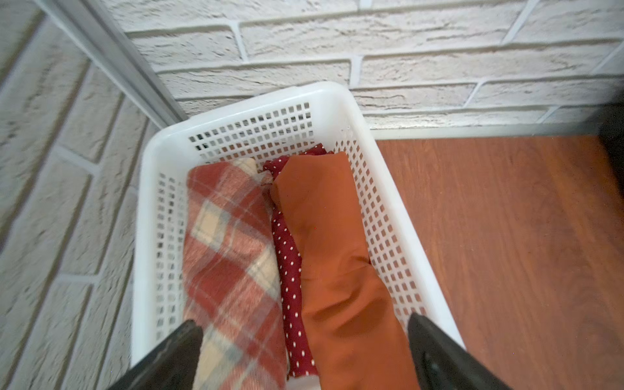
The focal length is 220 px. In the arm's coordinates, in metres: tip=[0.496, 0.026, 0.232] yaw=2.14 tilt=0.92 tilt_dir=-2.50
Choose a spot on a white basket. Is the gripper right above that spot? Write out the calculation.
White basket: pixel (267, 126)
Spot straight below the gripper: (319, 318)
Error right in the picture ≈ -0.067 m
Error up in the picture ≈ 0.223 m
Picture right, in the arm's axes = (cos(yaw), sin(yaw)) = (cos(2.14), sin(2.14)) = (-0.539, 0.842)
Picture up, in the arm's axes = (-sin(yaw), cos(yaw)) = (-0.842, -0.539)
Move = error right × picture right + error up × picture up = -0.067 × (-0.539, 0.842) + 0.223 × (-0.842, -0.539) = (-0.152, -0.177) m
New position = tip + move = (0.496, 0.026) + (-0.152, -0.177) = (0.344, -0.151) m
Distance to move = √((-0.152)² + (-0.177)²) = 0.233 m
Lined up (within 0.02 m)? 0.233 ≥ 0.02, so no
